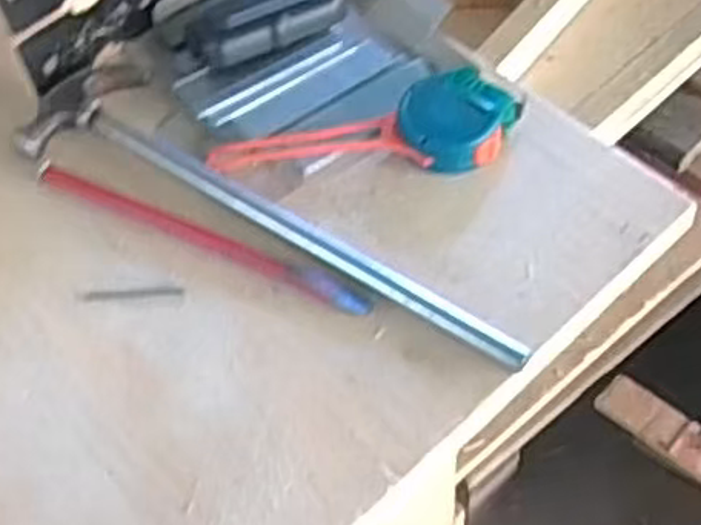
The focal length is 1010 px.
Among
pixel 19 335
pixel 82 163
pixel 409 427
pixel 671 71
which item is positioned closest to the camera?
pixel 409 427

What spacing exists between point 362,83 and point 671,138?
58.6 cm

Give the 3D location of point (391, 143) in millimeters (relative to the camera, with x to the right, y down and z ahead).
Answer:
(26, -76, 647)

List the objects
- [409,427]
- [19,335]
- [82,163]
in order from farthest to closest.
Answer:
1. [82,163]
2. [19,335]
3. [409,427]

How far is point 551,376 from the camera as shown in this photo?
41.17 inches

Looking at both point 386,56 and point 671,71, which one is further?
point 671,71

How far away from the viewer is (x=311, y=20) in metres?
0.70

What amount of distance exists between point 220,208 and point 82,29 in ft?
0.58

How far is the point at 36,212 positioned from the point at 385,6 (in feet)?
0.93

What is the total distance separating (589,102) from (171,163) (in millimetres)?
542

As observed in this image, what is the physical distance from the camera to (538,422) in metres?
1.06

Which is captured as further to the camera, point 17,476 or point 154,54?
point 154,54

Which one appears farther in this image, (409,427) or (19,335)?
(19,335)

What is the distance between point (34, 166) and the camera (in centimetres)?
66.2

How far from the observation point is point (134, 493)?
530mm

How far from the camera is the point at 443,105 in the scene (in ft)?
2.05

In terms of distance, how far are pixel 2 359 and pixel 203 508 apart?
0.518ft

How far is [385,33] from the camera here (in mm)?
705

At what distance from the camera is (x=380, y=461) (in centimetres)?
53.0

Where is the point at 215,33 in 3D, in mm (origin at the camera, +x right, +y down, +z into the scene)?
(-91, -156, 681)

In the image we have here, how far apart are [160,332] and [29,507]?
0.12 meters

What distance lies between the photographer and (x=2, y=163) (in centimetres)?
66.9

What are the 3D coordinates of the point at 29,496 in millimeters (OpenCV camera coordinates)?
(-171, 125, 533)
